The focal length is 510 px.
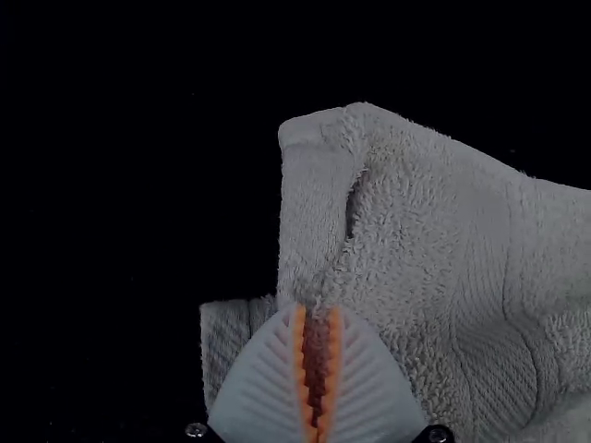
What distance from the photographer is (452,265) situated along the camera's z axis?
0.15 m

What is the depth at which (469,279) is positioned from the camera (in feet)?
0.49

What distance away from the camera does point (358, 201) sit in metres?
0.15

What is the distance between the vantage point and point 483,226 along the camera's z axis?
0.15 meters

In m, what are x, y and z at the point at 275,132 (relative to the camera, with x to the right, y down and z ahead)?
(-0.020, -0.043, 0.219)

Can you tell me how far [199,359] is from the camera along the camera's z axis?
0.552 feet

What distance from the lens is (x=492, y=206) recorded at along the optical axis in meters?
0.15

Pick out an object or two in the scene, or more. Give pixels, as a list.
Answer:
- towel (425, 250)

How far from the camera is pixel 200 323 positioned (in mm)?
173

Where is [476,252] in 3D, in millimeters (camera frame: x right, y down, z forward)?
(48, 7, 151)

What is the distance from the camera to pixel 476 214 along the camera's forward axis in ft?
0.50
